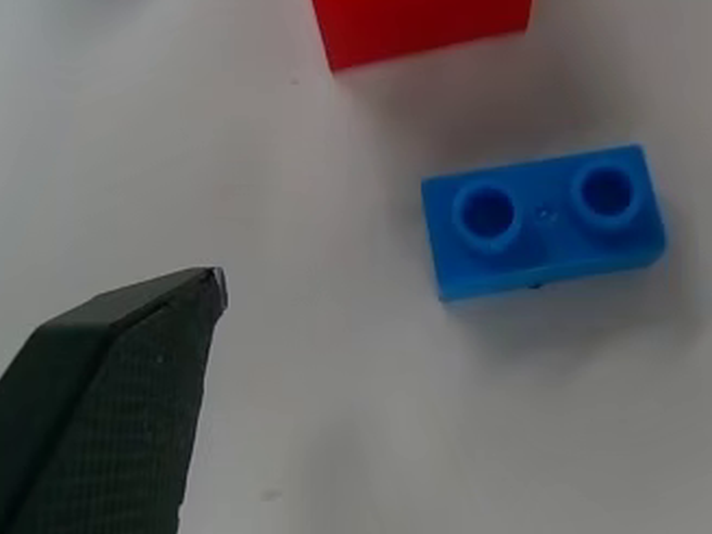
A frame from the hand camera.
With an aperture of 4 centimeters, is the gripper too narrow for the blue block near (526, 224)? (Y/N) N
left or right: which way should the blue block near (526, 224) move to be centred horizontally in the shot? Left
